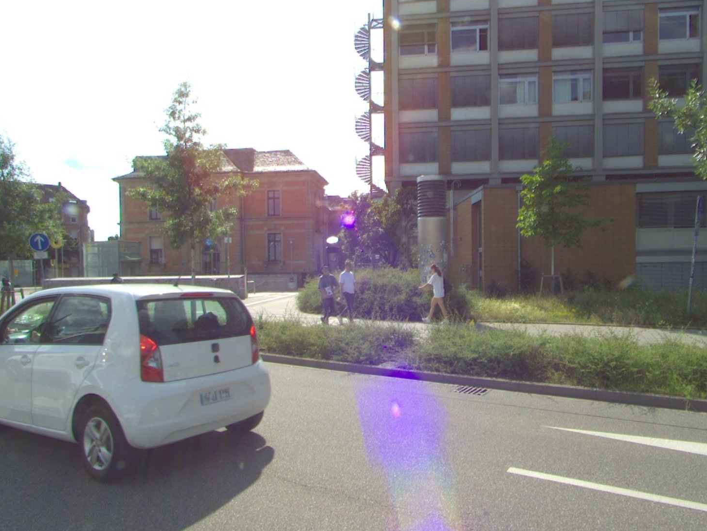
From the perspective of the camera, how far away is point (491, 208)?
21213 mm

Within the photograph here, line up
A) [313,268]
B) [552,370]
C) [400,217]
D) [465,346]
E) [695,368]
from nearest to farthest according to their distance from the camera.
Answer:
1. [695,368]
2. [552,370]
3. [465,346]
4. [400,217]
5. [313,268]

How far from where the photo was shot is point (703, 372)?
5.96 metres

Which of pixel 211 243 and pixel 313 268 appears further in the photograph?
pixel 313 268

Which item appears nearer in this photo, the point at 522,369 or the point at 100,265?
the point at 522,369

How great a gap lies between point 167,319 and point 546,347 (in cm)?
606

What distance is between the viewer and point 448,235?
49.1 ft

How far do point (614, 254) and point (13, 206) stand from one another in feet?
80.0

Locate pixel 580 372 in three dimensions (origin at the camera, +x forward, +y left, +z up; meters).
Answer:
(6.71, -3.25, -1.47)

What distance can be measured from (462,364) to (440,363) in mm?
361

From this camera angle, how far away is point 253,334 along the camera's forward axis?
4.61 m

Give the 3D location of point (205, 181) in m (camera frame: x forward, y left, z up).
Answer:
(12.14, 3.71, 2.02)

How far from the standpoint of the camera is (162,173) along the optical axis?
11855 mm

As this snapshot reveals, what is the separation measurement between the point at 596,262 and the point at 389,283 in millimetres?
10431

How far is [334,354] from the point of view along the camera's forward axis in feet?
30.2

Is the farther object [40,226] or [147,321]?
[40,226]

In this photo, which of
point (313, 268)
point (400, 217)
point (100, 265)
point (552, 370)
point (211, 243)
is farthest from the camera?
point (313, 268)

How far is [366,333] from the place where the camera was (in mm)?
9013

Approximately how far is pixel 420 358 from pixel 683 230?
1775cm

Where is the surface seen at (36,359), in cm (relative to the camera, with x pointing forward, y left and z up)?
(413, 271, -77)

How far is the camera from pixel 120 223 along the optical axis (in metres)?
49.3

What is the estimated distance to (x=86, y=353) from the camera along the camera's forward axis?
3828 mm

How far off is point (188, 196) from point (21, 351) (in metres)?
8.30
